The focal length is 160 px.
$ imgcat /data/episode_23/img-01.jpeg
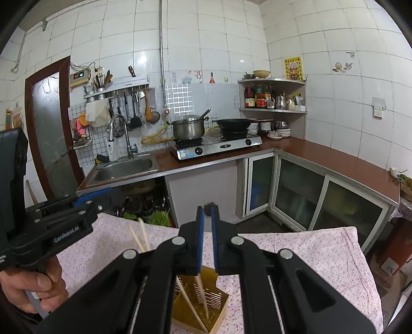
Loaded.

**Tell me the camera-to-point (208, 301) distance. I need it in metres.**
Maybe 0.219 m.

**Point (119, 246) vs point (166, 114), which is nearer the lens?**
Point (119, 246) is nearer the lens.

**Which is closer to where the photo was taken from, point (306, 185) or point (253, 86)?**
Point (306, 185) sits closer.

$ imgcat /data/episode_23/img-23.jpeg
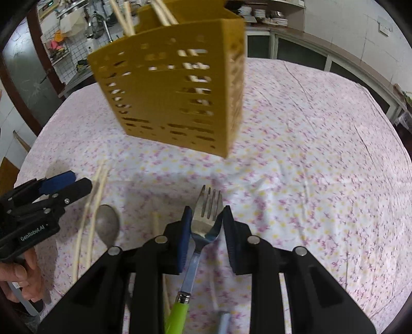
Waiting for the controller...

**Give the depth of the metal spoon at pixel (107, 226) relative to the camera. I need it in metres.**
0.130 m, roughly.

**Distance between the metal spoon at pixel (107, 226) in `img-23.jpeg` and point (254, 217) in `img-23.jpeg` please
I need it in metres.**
The distance is about 0.143 m.

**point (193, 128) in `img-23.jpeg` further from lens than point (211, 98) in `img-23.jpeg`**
yes

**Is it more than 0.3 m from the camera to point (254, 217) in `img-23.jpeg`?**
no

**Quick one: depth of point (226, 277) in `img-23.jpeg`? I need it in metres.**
Depth: 0.104 m.

